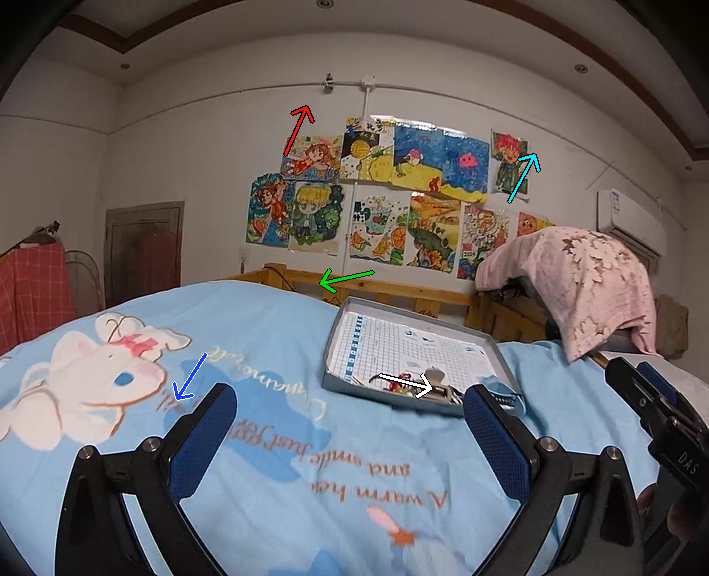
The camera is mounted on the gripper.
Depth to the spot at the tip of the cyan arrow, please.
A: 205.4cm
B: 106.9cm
B
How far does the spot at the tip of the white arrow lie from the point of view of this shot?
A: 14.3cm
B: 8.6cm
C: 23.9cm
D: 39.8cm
D
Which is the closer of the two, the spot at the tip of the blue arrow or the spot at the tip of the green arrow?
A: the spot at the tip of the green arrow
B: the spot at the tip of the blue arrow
B
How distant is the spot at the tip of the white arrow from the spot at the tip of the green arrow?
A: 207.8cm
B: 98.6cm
B
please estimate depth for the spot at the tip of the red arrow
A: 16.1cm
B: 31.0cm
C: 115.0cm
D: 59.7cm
C
